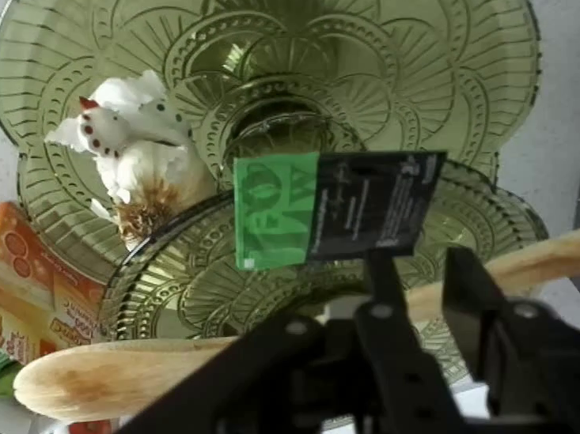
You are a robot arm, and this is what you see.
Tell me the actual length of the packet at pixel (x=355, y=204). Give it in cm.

close to 7.7 centimeters

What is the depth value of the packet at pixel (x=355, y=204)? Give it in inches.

About 8.7 inches.

